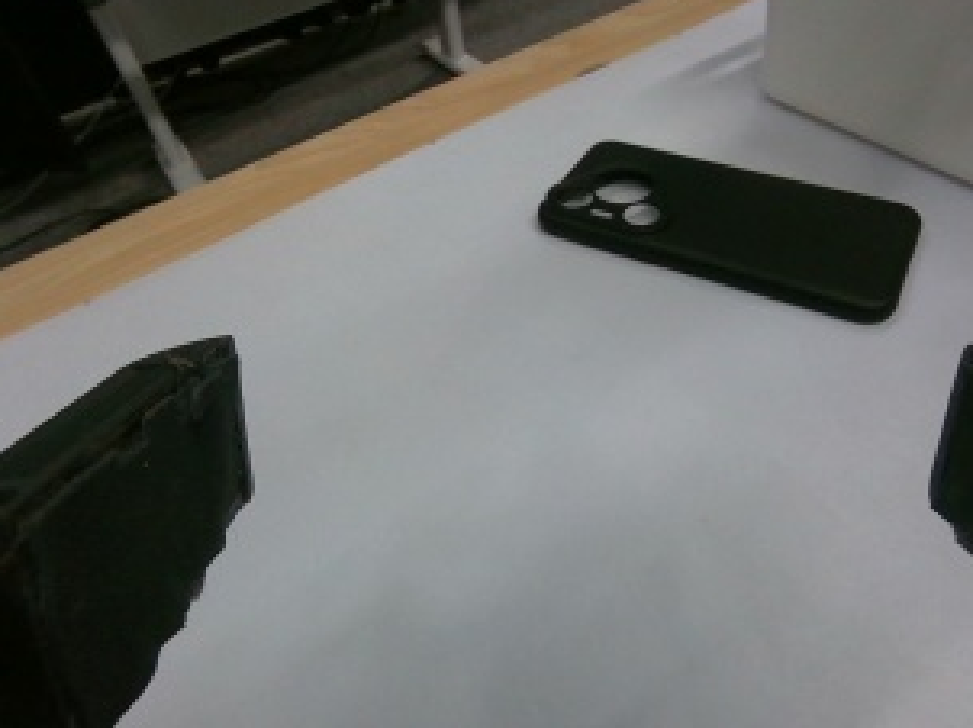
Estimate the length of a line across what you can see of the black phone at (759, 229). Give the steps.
Actual span ≈ 15.7 cm
Edges: (569, 175), (907, 271)
Span in pixels = sqrt((907 - 569)^2 + (271 - 175)^2) = 351 px
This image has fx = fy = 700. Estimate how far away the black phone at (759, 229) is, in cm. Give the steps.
Depth = focal length * actual span / span in pixels = 700 * 15.7 / 351 = 31.3 cm
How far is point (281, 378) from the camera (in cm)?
28.5
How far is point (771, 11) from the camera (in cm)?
36.7
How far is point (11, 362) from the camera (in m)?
0.306
